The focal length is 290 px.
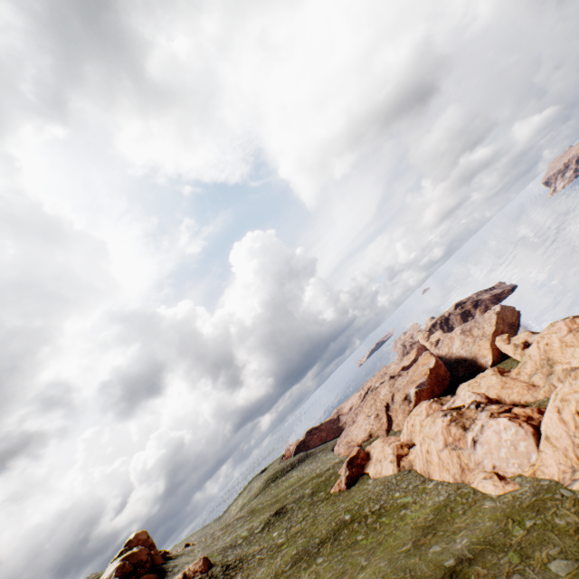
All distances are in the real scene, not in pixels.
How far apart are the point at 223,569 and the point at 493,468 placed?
37.3 m

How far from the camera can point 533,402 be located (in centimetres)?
4188

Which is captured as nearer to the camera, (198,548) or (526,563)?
(526,563)

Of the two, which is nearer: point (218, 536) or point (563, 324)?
point (563, 324)

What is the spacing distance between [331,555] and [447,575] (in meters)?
17.2

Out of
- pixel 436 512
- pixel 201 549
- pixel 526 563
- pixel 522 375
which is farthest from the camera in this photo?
pixel 201 549

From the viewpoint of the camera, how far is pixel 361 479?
5100cm

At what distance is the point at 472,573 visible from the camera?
60.0 ft

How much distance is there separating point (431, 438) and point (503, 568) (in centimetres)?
2039

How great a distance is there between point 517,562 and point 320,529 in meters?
27.2

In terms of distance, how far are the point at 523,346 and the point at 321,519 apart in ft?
182

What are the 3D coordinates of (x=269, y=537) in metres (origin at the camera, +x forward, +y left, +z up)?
(44.41, 3.12, -38.09)

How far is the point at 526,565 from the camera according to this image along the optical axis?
17.1m

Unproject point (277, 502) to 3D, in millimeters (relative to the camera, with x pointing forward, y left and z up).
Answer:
(61375, 2589, -45168)

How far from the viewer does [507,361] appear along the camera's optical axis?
68.8 m

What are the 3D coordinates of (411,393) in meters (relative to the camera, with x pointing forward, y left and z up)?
(69.69, -29.29, -24.94)

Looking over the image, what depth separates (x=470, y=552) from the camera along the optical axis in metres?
20.3

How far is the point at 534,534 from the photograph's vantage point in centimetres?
1917

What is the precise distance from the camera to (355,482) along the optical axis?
168 feet

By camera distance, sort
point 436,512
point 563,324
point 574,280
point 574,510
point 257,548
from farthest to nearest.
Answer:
1. point 574,280
2. point 563,324
3. point 257,548
4. point 436,512
5. point 574,510

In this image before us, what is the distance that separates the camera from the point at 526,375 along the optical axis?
4869cm

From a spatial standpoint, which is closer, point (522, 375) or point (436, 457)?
point (436, 457)

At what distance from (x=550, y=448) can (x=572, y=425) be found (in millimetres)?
3047
